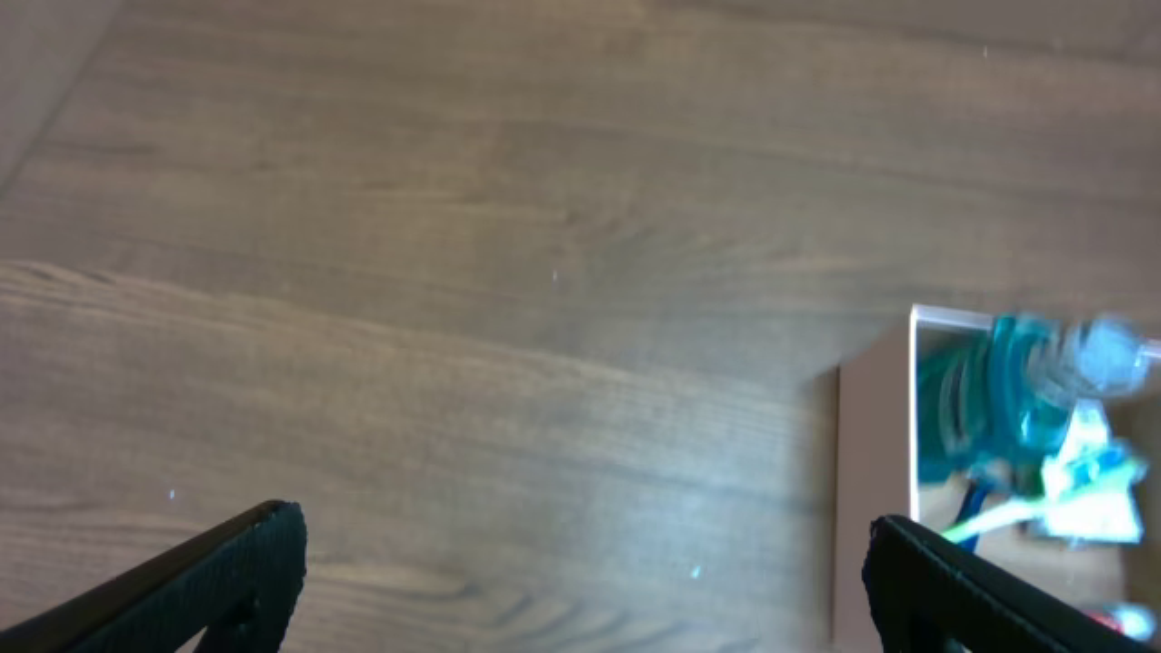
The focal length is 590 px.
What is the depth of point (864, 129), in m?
0.506
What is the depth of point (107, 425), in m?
0.414
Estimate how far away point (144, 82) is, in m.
0.530
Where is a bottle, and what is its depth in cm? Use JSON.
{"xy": [1002, 381], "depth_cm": 28.9}
